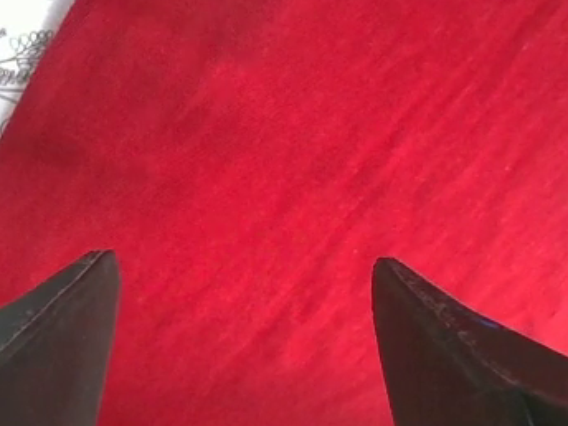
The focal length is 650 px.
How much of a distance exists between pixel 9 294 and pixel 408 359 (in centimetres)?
12.6

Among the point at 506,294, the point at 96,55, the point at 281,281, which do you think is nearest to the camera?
the point at 96,55

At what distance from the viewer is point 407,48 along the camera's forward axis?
194 millimetres

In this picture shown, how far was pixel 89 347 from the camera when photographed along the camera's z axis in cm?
12.4

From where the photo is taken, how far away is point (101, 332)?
0.442ft

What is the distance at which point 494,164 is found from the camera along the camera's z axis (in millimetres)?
256

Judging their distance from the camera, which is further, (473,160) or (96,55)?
(473,160)

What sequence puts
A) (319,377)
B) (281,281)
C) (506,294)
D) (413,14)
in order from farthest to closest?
(506,294), (319,377), (281,281), (413,14)

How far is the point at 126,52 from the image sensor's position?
0.153 meters

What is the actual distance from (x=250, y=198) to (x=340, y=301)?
84 millimetres

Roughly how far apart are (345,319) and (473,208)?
0.071 m

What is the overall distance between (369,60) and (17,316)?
12.8 centimetres

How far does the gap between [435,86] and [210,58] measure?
0.081 m

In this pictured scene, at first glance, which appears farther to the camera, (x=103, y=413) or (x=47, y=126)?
(x=103, y=413)

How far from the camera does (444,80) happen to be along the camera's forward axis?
0.211m

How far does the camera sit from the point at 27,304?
10.6 cm

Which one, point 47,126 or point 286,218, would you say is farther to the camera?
point 286,218

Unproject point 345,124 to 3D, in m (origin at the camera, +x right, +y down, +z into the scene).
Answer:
(0.019, -0.028, 0.204)

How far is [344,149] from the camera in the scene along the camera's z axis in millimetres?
211

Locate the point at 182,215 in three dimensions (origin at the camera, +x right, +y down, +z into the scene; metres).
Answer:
(-0.031, 0.001, 0.198)

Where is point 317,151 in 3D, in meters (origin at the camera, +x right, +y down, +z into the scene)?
(0.011, -0.020, 0.206)

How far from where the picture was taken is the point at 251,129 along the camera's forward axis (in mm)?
188

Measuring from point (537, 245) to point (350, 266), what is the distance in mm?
112
